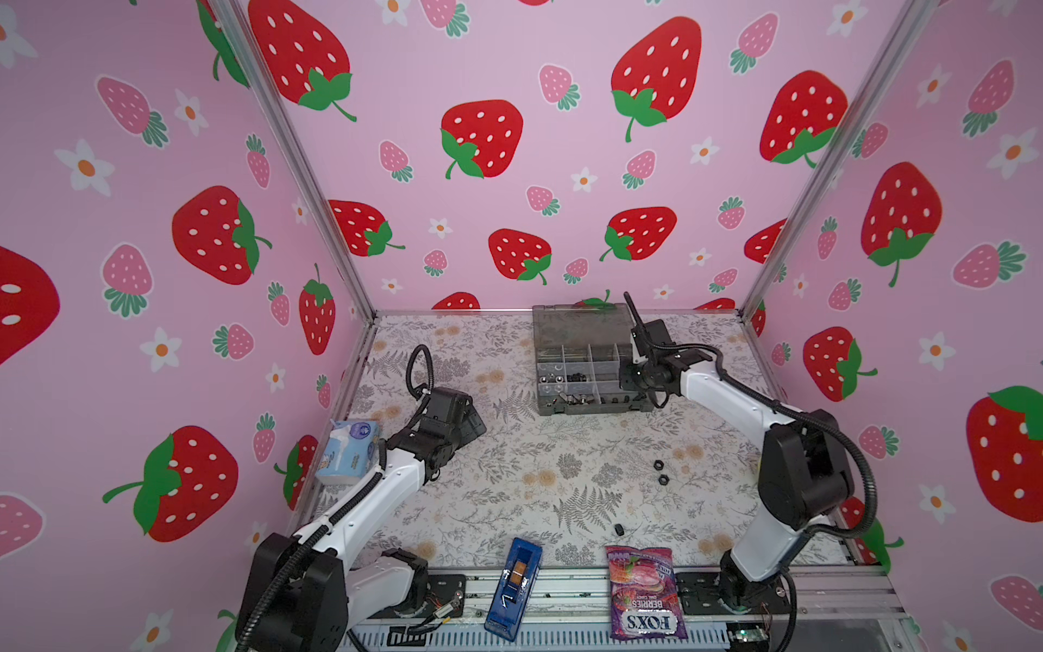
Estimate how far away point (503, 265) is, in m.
1.145
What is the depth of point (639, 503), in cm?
86.8
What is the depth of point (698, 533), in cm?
83.0
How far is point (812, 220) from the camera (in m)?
0.985
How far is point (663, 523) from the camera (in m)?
0.844
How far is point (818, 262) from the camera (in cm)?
95.5
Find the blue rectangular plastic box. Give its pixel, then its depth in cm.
(519, 572), 71.6 cm
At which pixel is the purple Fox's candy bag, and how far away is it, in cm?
(642, 593), 73.5 cm
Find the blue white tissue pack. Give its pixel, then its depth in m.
(346, 455), 0.867 m
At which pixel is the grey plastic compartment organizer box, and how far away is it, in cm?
(563, 336), 117.0 cm
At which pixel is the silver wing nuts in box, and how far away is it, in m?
(571, 400), 1.020 m
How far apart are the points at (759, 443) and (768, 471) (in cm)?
3.9
